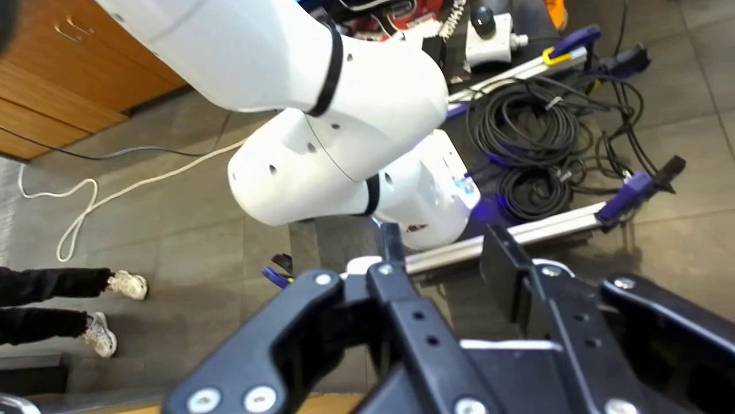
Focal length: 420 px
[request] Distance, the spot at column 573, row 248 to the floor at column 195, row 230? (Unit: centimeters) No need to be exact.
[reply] Approximately 167 cm.
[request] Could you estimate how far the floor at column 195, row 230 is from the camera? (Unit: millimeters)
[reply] Approximately 2063 mm.
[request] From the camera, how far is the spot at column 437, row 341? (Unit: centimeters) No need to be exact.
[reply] Approximately 9 cm.
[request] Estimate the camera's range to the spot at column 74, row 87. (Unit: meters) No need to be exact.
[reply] Approximately 2.28 m.
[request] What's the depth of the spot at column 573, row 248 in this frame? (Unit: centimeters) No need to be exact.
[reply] Approximately 124 cm.
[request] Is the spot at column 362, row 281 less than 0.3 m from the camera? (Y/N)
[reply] Y.
